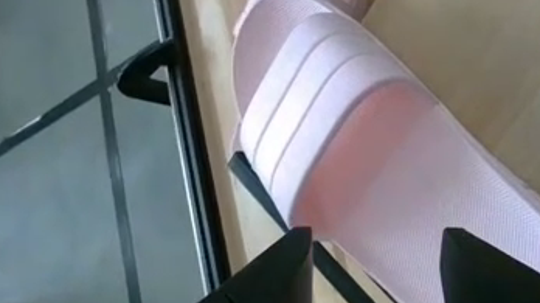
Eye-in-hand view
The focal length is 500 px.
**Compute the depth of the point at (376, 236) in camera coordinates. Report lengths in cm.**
25.6 cm

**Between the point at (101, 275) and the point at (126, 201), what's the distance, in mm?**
334 mm

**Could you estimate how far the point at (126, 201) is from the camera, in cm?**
206.5 cm

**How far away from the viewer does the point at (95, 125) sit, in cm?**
225.2 cm

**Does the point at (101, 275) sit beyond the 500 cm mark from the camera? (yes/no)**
no

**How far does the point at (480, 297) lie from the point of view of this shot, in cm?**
7.8 cm

